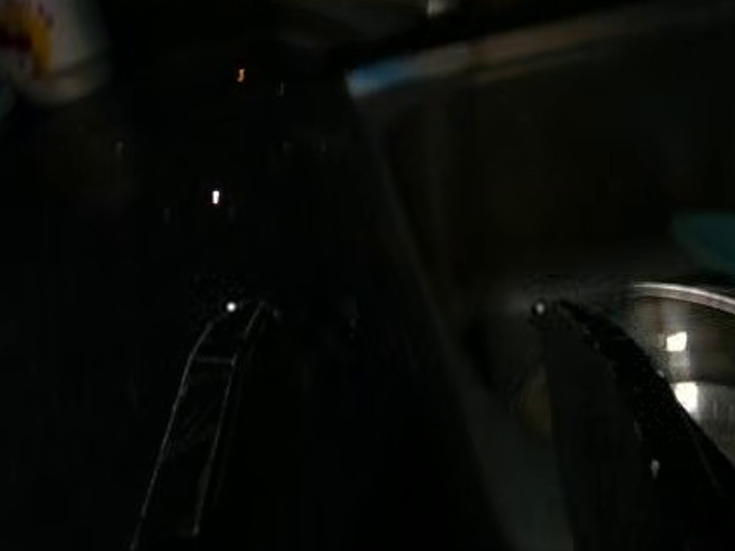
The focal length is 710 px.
Input: Need depth of the spot at (40,53) from the camera. Use centimeters.
Output: ~43.8 centimeters
Input: Quick one: depth of the spot at (431,108)? Use centimeters.
Output: ~43.2 centimeters
Input: Say how far the spot at (40,53) is from the spot at (16,527). Use centimeters.
Output: ~36.8 centimeters
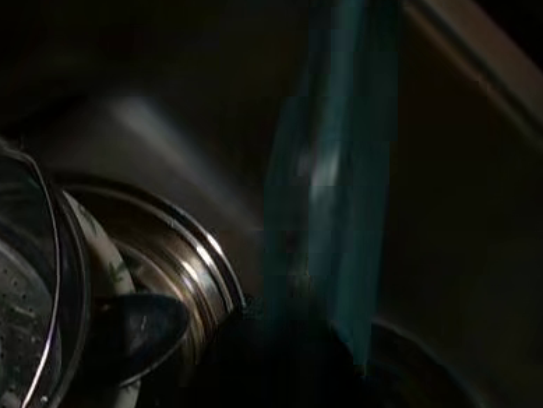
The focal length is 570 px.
Input: Need depth of the spot at (190,242) from the camera. Use centimeters.
Output: ~36.1 centimeters
Input: Quick one: depth of the spot at (168,203)? Use centimeters.
Output: ~34.9 centimeters
Input: Say how far the spot at (120,74) is from the spot at (84,55). Use centimeters.
Output: ~2.8 centimeters
